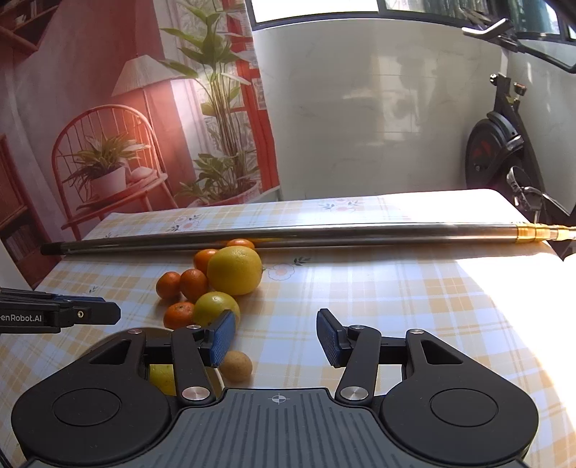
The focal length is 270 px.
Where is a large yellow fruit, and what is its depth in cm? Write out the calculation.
Pixel: (234, 269)
Opposite edges: (207, 270), (262, 270)
Size in the image = 262 - 207 = 55 px
Physical size ~ 6.0 cm
Distance from the camera = focal length * physical size / size in the image = 270 * 6.0 / 55 = 29.5 cm
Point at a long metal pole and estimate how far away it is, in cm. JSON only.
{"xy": [378, 233], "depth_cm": 31.0}
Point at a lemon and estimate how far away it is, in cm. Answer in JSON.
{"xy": [211, 304], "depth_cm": 23.6}
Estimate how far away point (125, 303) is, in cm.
31.8
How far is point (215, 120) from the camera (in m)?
0.951
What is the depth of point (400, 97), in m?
1.058
